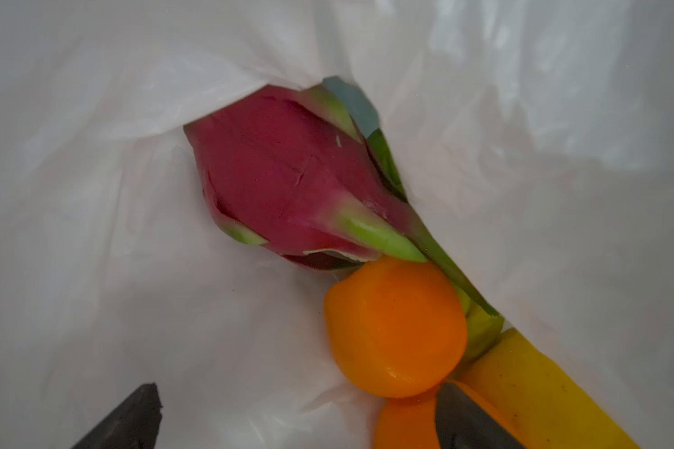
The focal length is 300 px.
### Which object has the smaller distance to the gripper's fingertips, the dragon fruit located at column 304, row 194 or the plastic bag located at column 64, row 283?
the dragon fruit

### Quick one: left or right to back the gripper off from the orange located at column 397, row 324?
left

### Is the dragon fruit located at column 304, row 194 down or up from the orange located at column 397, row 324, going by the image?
up

